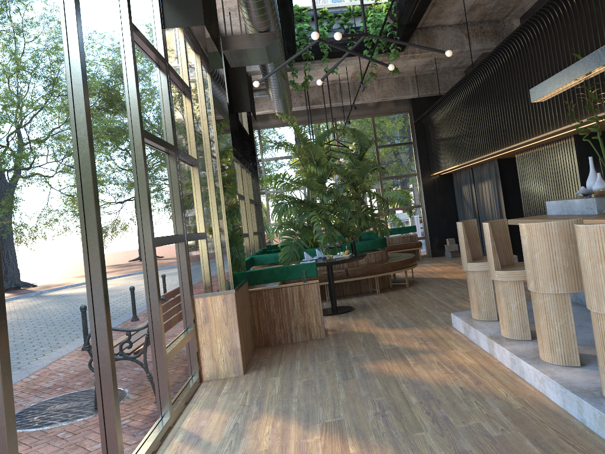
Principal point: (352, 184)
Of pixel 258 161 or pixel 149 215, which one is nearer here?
pixel 149 215

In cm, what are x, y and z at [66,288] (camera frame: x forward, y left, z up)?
(253, 138, -50)

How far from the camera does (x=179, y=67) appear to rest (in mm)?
4914

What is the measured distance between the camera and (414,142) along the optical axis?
528 inches

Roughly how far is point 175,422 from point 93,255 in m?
1.66

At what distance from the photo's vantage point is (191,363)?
469 centimetres

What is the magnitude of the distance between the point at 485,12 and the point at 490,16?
0.81 feet

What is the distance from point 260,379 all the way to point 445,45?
6760 millimetres

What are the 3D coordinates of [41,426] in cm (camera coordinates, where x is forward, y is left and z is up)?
(217, 129, -100)

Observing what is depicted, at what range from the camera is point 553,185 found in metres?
7.93

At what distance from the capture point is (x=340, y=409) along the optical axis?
364 cm

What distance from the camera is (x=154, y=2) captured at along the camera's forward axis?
4.87 metres

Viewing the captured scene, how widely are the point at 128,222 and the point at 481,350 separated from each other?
311 centimetres

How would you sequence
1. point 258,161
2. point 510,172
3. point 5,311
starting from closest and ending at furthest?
point 5,311, point 258,161, point 510,172

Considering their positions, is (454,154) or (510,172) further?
(454,154)

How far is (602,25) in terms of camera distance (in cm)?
535

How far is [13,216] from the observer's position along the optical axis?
7.05 feet

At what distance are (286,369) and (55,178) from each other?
9.68ft

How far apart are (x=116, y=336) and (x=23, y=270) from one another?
1.04 metres

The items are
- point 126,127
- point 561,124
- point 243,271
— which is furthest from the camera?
point 561,124

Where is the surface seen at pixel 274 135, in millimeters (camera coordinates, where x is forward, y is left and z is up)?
(13193, 1967, 1256)

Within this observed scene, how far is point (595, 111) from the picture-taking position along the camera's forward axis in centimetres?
522

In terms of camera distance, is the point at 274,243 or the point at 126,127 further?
the point at 274,243
